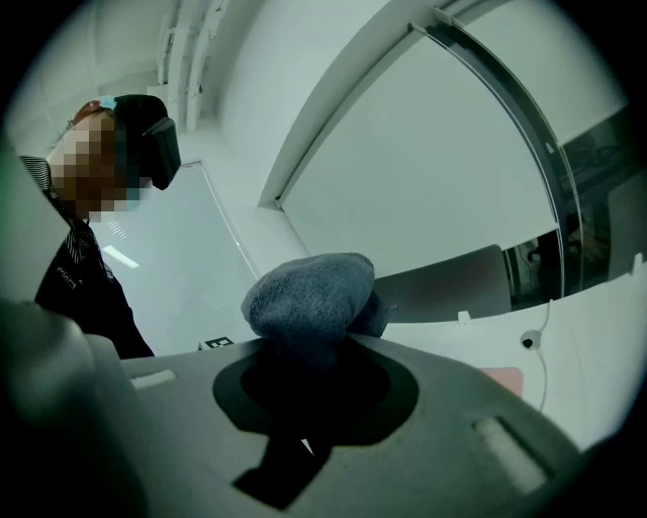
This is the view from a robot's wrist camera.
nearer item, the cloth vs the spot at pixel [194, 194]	The cloth.
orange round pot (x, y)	No orange round pot in view.
